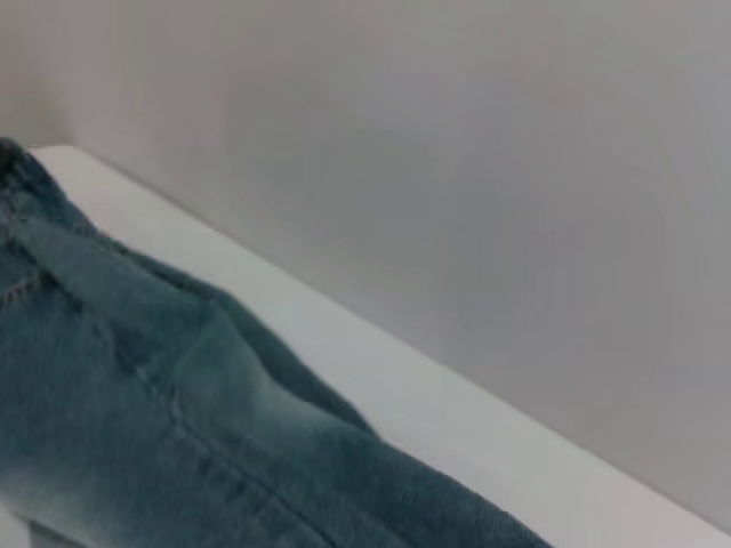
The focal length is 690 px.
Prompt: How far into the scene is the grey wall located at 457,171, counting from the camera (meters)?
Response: It's about 0.417 meters away.

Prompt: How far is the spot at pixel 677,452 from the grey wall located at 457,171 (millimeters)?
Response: It comes to 200 millimeters.

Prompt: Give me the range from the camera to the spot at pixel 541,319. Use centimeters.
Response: Estimated at 41.2 centimeters.

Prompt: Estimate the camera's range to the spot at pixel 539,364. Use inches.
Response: Estimated at 16.8 inches.

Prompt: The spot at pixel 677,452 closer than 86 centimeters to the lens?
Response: yes

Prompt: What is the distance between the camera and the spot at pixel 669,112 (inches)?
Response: It's 12.4 inches away.

